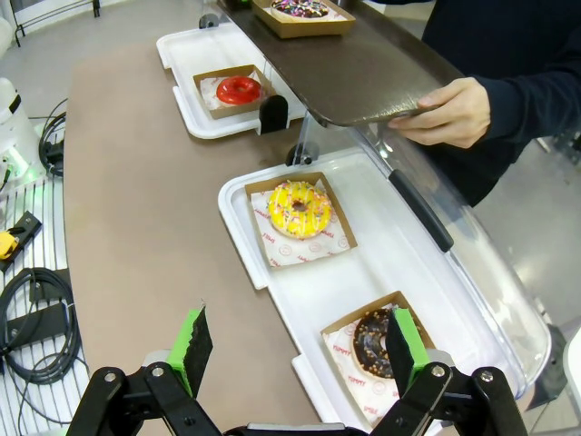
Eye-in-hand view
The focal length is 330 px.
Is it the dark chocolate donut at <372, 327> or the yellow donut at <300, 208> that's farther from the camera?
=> The yellow donut.
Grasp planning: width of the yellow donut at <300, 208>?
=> 9.1 cm.
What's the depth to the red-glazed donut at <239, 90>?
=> 61.2 cm.
